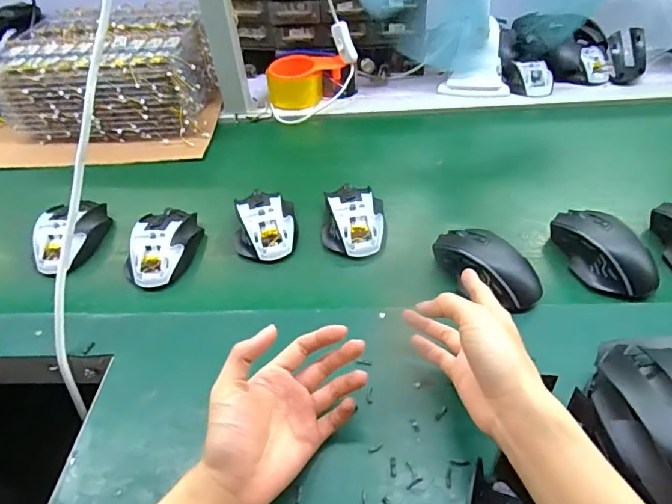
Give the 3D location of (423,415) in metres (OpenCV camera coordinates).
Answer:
(0.071, 0.132, 0.380)

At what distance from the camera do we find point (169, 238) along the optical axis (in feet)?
1.73

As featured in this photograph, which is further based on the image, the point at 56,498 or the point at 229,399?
the point at 56,498

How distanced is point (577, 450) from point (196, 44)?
752 millimetres

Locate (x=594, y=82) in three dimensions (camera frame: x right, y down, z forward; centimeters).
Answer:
(42.6, -27.9, 77.2)

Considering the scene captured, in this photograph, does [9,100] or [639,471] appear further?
[9,100]

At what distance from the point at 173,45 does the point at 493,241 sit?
539 millimetres

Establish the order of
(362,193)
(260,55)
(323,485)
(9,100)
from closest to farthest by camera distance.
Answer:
(323,485), (362,193), (9,100), (260,55)

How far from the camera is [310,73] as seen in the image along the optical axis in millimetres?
768

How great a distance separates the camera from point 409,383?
1.317ft

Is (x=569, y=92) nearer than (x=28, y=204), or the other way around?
(x=28, y=204)

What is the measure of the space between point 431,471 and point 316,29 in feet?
2.36

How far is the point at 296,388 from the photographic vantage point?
35.9 cm

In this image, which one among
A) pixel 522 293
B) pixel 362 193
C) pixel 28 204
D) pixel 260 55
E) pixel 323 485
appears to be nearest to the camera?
pixel 323 485

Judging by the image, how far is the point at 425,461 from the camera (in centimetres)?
35.4

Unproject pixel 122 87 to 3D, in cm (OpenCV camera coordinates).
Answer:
(-30.7, -23.6, 67.5)

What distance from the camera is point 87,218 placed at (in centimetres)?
56.6

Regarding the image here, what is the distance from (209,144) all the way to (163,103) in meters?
0.08

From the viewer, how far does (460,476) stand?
34.4 cm

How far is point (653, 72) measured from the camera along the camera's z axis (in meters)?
0.77

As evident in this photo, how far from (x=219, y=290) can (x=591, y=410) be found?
36.9 centimetres

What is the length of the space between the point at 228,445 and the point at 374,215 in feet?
1.00

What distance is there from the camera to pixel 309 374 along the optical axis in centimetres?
36.5
